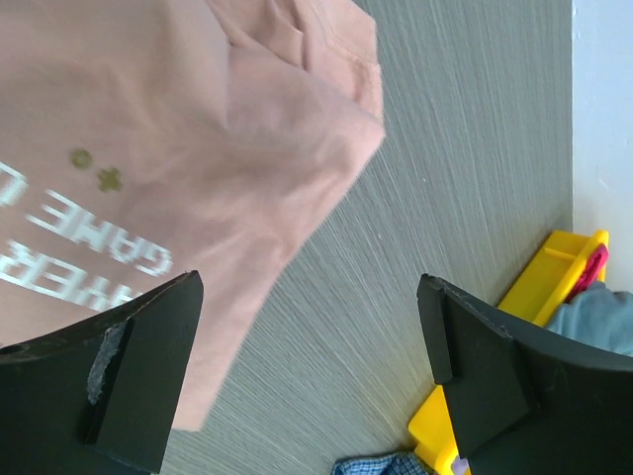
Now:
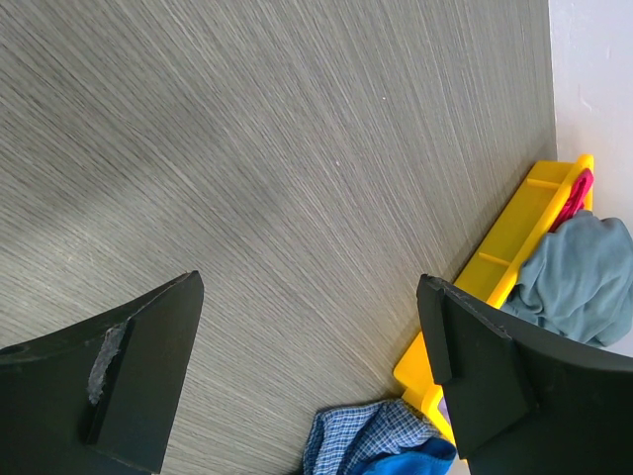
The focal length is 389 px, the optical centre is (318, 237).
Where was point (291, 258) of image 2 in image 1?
[331, 320]
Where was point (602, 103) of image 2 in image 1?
[619, 184]
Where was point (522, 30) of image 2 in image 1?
[548, 117]
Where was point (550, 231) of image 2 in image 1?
[565, 301]
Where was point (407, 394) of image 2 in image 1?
[420, 449]
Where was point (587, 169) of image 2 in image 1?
[602, 245]
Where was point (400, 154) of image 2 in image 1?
[433, 228]
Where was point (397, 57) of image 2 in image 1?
[438, 145]
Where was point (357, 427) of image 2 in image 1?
out of view
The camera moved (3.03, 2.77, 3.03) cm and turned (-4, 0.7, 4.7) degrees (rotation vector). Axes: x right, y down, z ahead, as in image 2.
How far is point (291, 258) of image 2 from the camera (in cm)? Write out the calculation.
In image 1: (331, 320)
Lens distortion: small
With the camera's turn undone = (331, 320) rotated by (4, -0.7, -4.7) degrees = (332, 291)
Disparity in x = 332 − 291 = 41 px
Pixels from centre = 332 − 318 = 14 px
Depth = (focal length × move right − pixels from centre × move ahead) ÷ disparity = (389 × 3.03 − 14 × 3.03) ÷ 41 = (1178.67 − 42.42) ÷ 41 = 1136.25 ÷ 41 = 27.7 cm
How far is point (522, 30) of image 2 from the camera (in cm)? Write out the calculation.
In image 1: (548, 117)
Lens distortion: small
With the camera's turn undone = (548, 117) rotated by (4, -0.7, -4.7) degrees = (536, 69)
Disparity in y = 69 − 30 = 39 px
Pixels from centre = 69 − 237 = -168 px
Depth = (focal length × move down − pixels from centre × move ahead) ÷ disparity = (389 × 2.77 − (-168) × 3.03) ÷ 39 = (1077.53 − (-509.04)) ÷ 39 = 1586.57 ÷ 39 = 40.7 cm
